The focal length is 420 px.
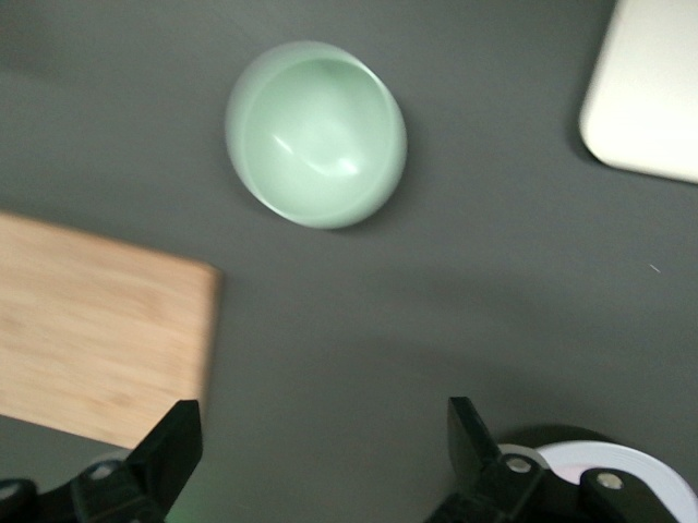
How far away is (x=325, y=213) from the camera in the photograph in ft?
1.19

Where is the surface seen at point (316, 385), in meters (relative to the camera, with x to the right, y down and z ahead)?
(-0.038, 0.127, 0.451)

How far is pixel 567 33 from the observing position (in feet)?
1.13

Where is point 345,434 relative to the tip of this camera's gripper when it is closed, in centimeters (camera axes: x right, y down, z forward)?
(0.3, 12.2, 29.8)

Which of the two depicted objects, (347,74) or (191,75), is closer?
(347,74)

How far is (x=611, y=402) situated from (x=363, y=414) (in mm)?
251

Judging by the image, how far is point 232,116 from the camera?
38.9cm

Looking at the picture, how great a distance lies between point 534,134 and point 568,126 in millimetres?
29

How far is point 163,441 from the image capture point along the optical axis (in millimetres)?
121

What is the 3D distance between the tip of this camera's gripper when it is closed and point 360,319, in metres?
0.26

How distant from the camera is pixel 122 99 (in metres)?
0.40

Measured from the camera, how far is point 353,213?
0.35 m

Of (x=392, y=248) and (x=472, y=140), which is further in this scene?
(x=392, y=248)

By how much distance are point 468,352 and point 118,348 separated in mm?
369

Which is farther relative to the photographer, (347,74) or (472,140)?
(472,140)

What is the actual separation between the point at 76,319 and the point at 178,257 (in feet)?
0.45

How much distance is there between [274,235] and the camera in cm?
41.4

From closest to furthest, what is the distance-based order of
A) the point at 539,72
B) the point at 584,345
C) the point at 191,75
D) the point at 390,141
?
the point at 390,141
the point at 539,72
the point at 191,75
the point at 584,345

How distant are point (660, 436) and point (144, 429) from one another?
550 mm

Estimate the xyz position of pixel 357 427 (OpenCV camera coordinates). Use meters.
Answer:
(0.005, 0.176, 0.458)

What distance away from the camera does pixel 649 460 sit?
0.40 meters

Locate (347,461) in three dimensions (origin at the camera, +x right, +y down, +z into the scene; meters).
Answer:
(-0.006, 0.218, 0.470)

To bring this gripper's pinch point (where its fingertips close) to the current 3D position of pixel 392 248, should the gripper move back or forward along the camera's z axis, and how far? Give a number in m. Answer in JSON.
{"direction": "forward", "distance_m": 0.241}

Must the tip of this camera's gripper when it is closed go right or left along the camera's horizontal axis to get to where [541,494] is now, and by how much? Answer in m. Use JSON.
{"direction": "right", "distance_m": 0.054}

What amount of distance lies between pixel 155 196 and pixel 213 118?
3.86 inches

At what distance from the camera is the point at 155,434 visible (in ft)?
0.41

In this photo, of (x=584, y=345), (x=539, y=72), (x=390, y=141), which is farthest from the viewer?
(x=584, y=345)
